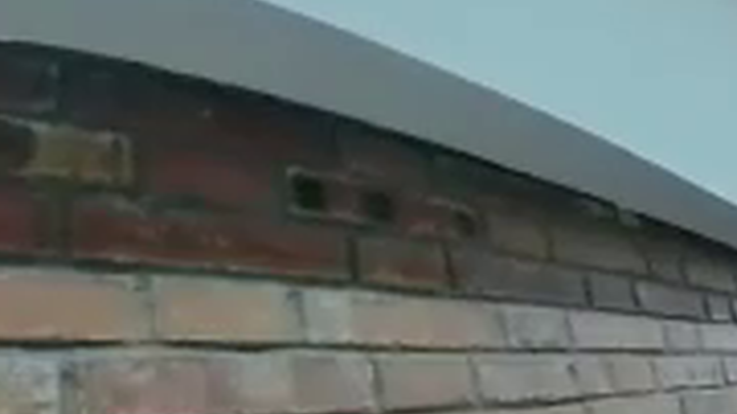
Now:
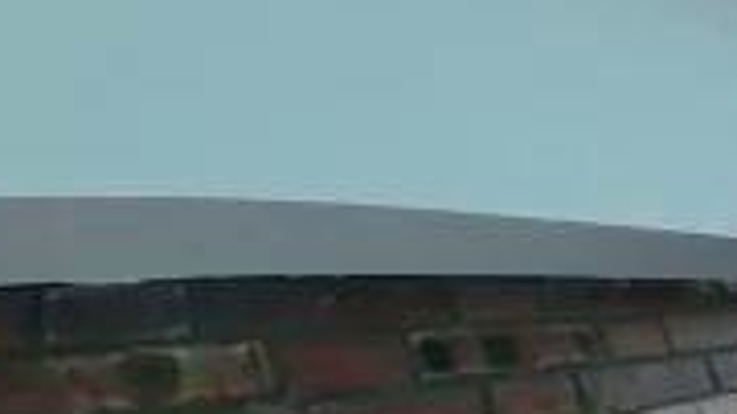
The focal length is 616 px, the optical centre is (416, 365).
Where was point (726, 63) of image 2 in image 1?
[666, 8]
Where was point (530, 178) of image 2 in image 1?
[436, 29]
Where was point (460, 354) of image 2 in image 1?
[334, 198]
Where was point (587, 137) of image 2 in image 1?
[505, 16]
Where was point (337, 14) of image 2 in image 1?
out of view
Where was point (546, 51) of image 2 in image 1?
out of view
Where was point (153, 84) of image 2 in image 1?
out of view
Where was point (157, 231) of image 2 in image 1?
out of view
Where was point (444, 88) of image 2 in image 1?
out of view
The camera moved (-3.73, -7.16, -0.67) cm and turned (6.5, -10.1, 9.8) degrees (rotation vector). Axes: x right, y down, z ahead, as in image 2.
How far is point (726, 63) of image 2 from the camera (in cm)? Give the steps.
Match in image 1: (666, 8)
Lens distortion: too large to triangulate
Depth by eye ≈ 93.3 cm
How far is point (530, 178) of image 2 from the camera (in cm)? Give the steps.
Match in image 1: (436, 29)
Lens distortion: too large to triangulate
Depth by eye ≈ 50.8 cm
